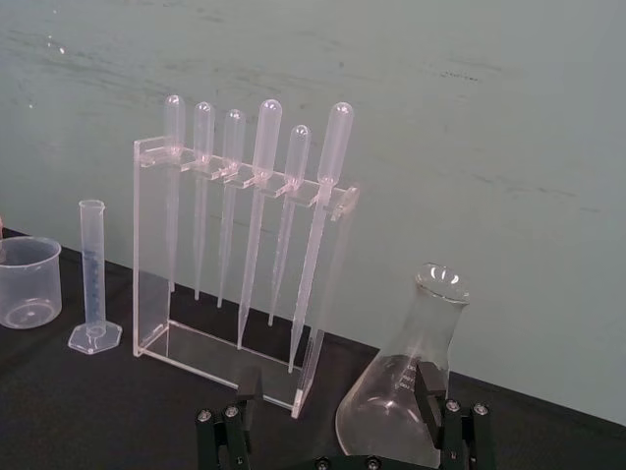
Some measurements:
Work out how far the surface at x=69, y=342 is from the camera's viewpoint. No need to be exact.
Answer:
0.34 meters
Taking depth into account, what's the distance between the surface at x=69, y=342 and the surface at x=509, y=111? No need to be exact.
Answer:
0.57 meters
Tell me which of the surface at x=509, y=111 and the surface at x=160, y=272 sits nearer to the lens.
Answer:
The surface at x=160, y=272
